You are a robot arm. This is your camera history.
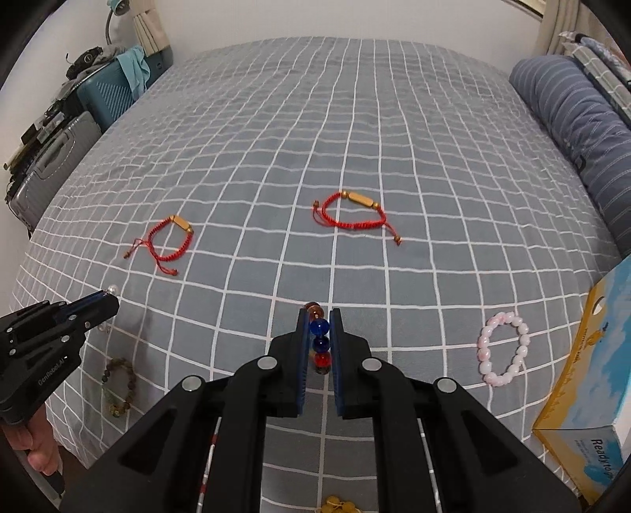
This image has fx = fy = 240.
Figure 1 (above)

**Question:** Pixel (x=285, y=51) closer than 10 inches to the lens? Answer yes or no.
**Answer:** No

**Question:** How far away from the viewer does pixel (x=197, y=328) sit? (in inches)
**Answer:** Roughly 7.6 inches

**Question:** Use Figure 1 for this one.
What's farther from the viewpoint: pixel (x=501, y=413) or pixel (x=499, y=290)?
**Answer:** Pixel (x=499, y=290)

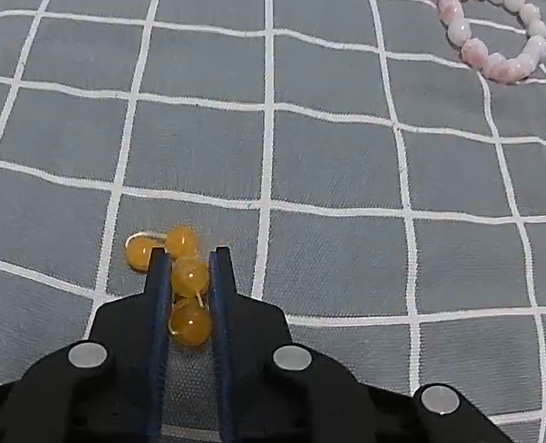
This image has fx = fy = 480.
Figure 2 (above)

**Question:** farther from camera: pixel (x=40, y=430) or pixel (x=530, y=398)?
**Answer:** Pixel (x=530, y=398)

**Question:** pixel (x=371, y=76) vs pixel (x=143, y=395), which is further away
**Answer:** Pixel (x=371, y=76)

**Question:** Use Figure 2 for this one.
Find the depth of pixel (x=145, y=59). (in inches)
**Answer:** Roughly 6.7 inches

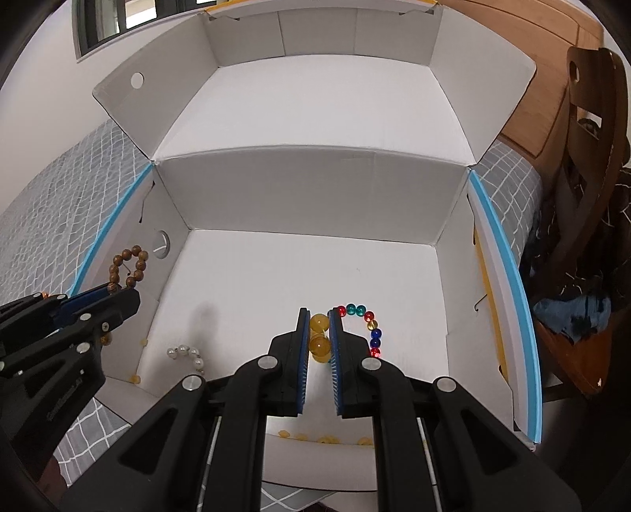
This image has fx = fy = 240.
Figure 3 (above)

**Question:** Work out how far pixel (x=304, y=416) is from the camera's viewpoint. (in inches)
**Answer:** Roughly 6.9 inches

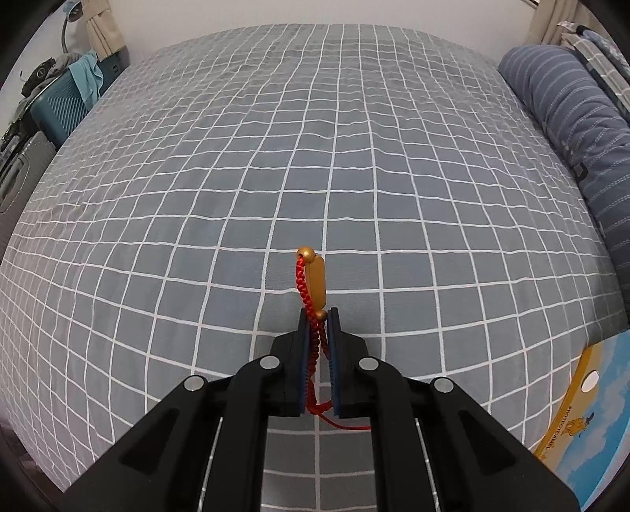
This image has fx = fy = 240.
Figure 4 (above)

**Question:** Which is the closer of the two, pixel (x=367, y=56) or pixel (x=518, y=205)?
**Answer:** Pixel (x=518, y=205)

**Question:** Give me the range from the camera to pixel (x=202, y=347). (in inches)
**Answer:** Roughly 6.5 inches

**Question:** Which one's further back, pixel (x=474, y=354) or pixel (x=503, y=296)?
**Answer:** Pixel (x=503, y=296)

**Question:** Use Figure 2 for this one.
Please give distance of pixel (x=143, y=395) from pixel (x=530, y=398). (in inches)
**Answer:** Roughly 5.2 inches

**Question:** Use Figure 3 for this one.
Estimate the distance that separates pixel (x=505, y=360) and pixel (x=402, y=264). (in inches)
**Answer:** Roughly 6.4 inches

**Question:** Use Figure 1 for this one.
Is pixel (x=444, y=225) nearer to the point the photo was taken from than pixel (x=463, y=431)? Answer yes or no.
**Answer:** No

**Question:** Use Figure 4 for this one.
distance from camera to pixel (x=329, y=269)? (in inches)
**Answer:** Roughly 8.0 inches

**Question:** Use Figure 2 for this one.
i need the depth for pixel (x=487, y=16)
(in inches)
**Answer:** Roughly 8.4 inches

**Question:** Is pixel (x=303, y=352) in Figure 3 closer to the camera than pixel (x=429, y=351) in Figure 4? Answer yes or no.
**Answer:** Yes

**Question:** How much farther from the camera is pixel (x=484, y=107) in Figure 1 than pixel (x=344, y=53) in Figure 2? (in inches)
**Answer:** 10.8 inches

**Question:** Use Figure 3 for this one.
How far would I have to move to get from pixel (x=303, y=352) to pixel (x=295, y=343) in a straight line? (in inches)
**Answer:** Roughly 0.2 inches

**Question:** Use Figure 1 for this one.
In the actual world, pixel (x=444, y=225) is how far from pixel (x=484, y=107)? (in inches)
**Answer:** Roughly 20.9 inches

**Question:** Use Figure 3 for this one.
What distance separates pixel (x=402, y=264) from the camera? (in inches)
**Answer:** Roughly 10.3 inches

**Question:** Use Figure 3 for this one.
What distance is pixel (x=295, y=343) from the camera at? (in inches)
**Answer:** Roughly 3.5 inches

